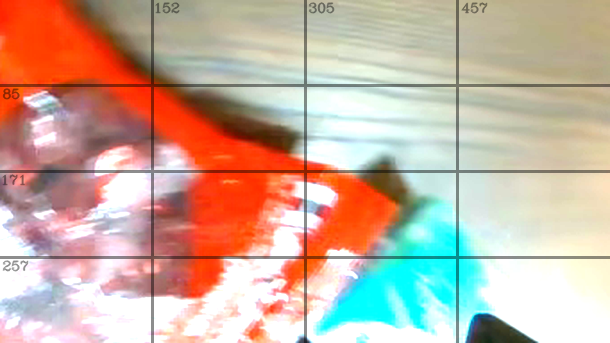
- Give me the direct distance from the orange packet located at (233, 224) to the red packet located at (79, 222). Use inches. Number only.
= 1.9
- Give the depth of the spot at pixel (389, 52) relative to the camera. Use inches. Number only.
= 8.7
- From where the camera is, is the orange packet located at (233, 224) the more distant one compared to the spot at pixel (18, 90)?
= yep
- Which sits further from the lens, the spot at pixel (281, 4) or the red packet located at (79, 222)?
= spot at pixel (281, 4)
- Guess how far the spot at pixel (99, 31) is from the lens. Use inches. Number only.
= 6.4
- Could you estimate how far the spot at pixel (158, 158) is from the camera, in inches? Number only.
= 6.3
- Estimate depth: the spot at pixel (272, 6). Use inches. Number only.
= 7.4
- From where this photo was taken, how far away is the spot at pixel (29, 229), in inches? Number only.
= 5.7
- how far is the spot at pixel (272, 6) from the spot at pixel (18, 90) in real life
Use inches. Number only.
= 3.4
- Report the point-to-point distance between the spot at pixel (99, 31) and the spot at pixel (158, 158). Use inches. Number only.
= 1.6
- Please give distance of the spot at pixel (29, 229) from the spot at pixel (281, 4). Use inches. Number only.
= 4.1
